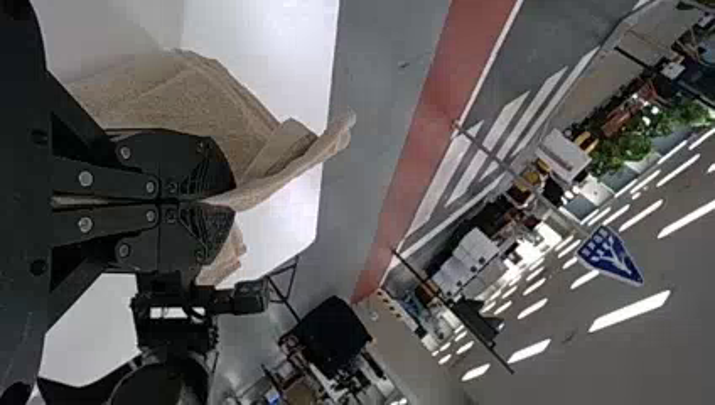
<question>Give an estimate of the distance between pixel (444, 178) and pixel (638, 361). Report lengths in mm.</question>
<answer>2821 mm</answer>
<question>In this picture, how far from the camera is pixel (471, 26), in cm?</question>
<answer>253.2 cm</answer>
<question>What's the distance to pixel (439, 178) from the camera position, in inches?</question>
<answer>186.0 in</answer>
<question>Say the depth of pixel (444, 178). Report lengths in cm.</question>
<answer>487.7 cm</answer>
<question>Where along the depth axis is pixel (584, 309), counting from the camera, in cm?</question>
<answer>591.8 cm</answer>
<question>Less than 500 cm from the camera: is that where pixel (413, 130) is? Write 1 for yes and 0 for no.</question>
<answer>1</answer>
